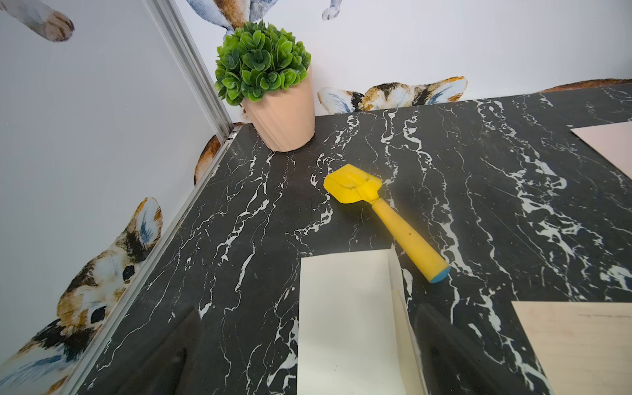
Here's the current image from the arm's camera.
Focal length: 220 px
[request] How far apart sideways are the gripper tips and the yellow toy shovel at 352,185, and in what direction? Tell me briefly.
[reply] Something like 58 mm right.
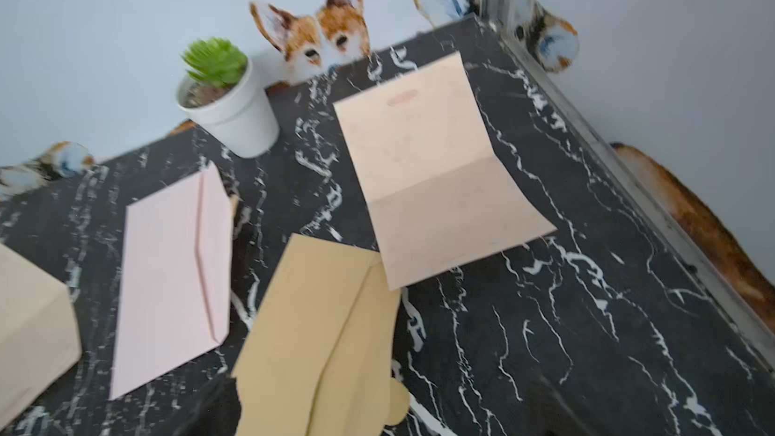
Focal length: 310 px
[request] How far apart sideways are the gripper tips and the tan kraft-paper envelope at 449,207, and in what direction? Tell me briefly.
[reply] Something like 63 mm right.
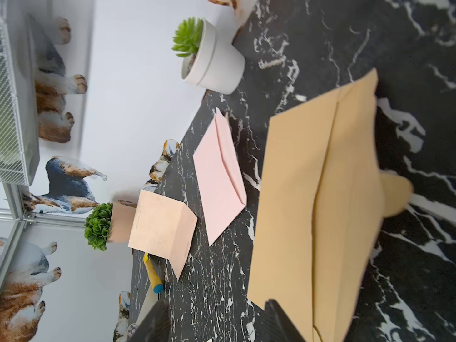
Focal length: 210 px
[request] How far apart sideways are the gripper tips and the kraft envelope at 316,235, and in what direction? Tell me briefly.
[reply] Something like 91 mm right.
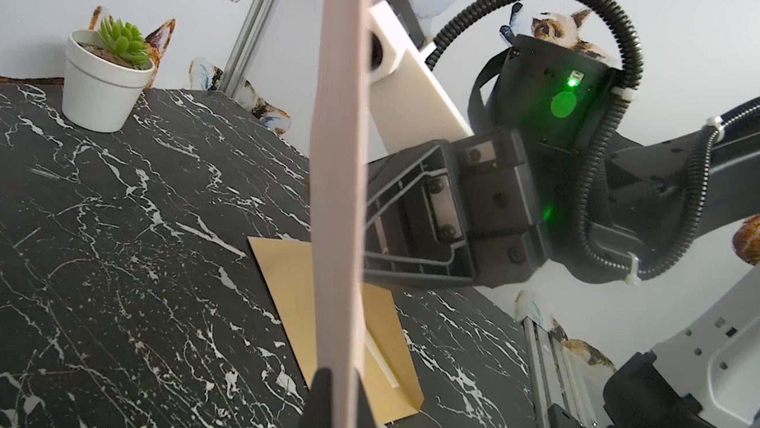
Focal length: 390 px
[request] How far apart sideways are the gripper tips and the brown envelope, and in what direction? Tell me briefly.
[reply] Something like 65 mm left.
